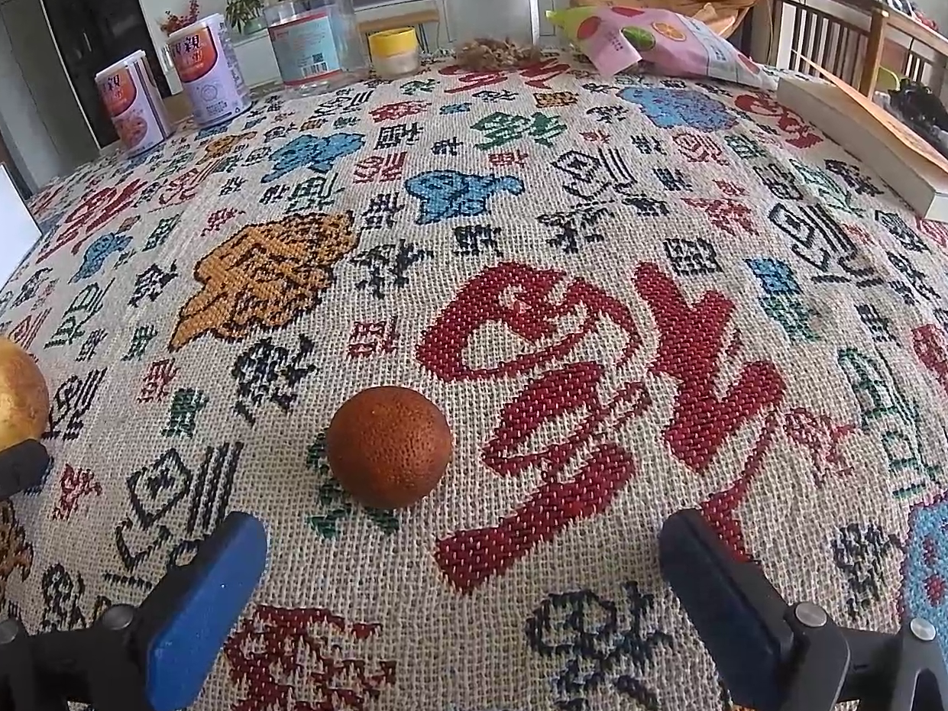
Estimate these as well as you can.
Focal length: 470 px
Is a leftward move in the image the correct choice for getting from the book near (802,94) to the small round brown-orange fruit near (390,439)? Yes.
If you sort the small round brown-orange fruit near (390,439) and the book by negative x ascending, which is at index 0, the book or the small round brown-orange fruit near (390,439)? The book.
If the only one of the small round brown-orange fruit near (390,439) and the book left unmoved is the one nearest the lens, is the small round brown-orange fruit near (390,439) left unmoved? Yes.
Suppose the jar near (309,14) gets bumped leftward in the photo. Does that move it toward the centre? No.
